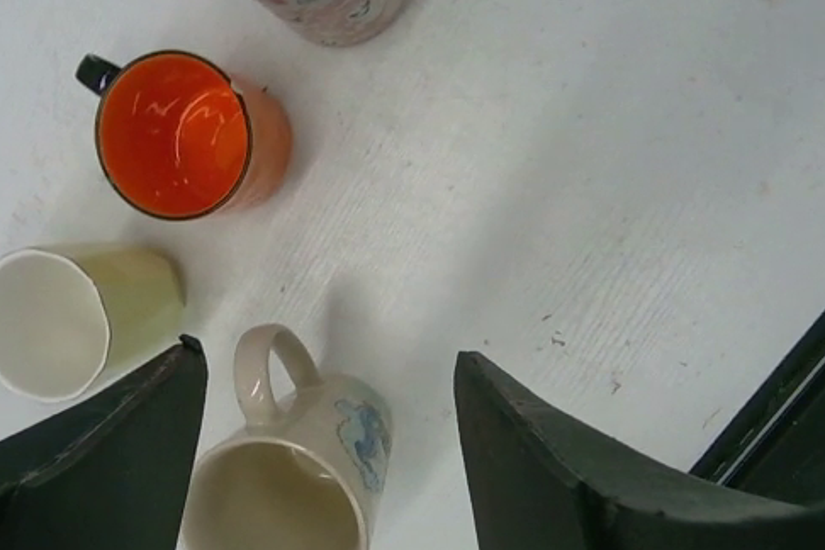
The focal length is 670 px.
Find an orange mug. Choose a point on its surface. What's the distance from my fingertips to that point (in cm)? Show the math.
Where the fingertips would meet: pixel (325, 363), depth ≈ 14.9 cm
Orange mug: pixel (190, 141), depth ≈ 42.5 cm
Ahead = object depth - fingertip depth = 42.5 - 14.9 = 27.6 cm
Right of the fingertips ≈ -9.5 cm
Down from the fingertips ≈ -10.9 cm
Straight-line distance = √(ahead² + right² + down²) = √(27.6² + (-9.5)² + (-10.9)²) = 31.2 cm
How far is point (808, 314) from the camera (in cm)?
37.2
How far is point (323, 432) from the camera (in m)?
0.324
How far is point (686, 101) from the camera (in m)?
0.370
